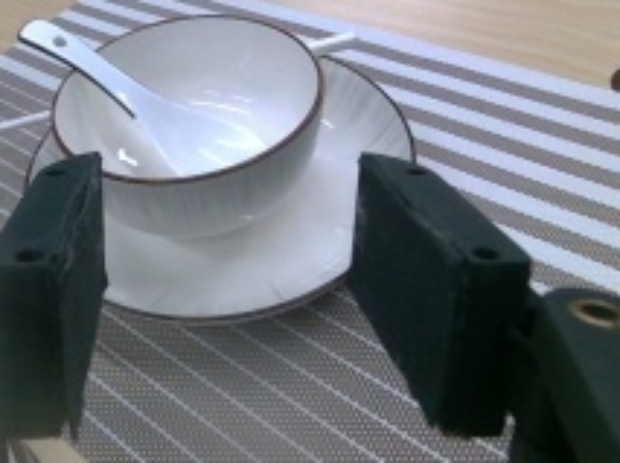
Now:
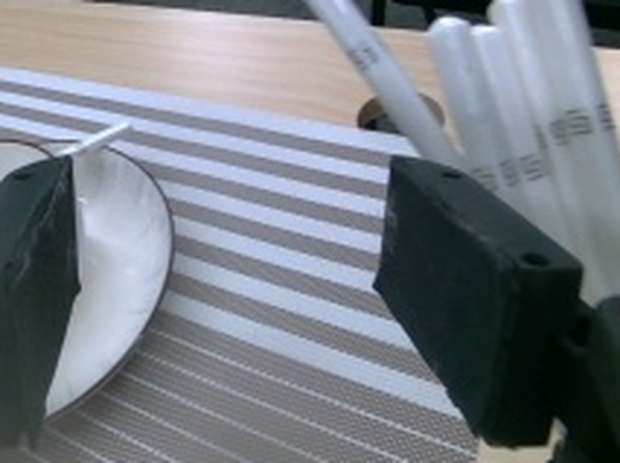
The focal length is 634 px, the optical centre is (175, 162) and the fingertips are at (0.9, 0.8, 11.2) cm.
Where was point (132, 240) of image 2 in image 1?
[346, 156]
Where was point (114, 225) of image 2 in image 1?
[328, 139]
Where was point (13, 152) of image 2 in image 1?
[242, 31]
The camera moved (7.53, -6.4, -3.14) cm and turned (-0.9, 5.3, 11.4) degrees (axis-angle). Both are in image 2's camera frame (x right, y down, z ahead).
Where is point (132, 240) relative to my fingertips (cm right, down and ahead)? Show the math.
Match in image 1: (346, 156)
Lens distortion: small
With the camera's turn undone = (346, 156) rotated by (0.9, -5.3, -11.4) degrees = (279, 119)
Shift in x = 279 - 132 = 147 px
Pixels from centre = 279 - 175 = 104 px
Depth = (focal length · move right - pixels from centre · move ahead) / shift = (634 · 7.53 - 104 · (-3.14)) / 147 = (4774.02 - (-326.56)) / 147 = 5100.58 / 147 = 34.7 cm
Right of the camera = (x - centre x) · depth / focal length = (132 - 175) · 34.7 / 634 = -2.4 cm
Down from the camera = (y - centre y) · depth / focal length = (240 - 162) · 34.7 / 634 = 4.3 cm
From the fingertips = (right, down, depth) - fingertips = (-2.4, 4.3, 34.7) - (0.9, 0.8, 11.2) = (-3.3, 3.5, 23.5) cm
Would the fingertips close on that exact spot? no
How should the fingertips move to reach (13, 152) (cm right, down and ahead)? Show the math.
Match in image 1: (242, 31)
Lens distortion: small
With the camera's turn undone = (242, 31) rotated by (0.9, -5.3, -11.4) degrees = (155, 16)
Shift in x = 155 - 13 = 142 px
Pixels from centre = 155 - 175 = -20 px
Depth = (focal length · move right - pixels from centre · move ahead) / shift = (634 · 7.53 - (-20) · (-3.14)) / 142 = (4774.02 - 62.8) / 142 = 4711.22 / 142 = 33.2 cm
Right of the camera = (x - centre x) · depth / focal length = (13 - 175) · 33.2 / 634 = -8.5 cm
Down from the camera = (y - centre y) · depth / focal length = (152 - 162) · 33.2 / 634 = -0.5 cm
From the fingertips = (right, down, depth) - fingertips = (-8.5, -0.5, 33.2) - (0.9, 0.8, 11.2) = (-9.4, -1.3, 22.0) cm
Would the fingertips close on that exact spot? no
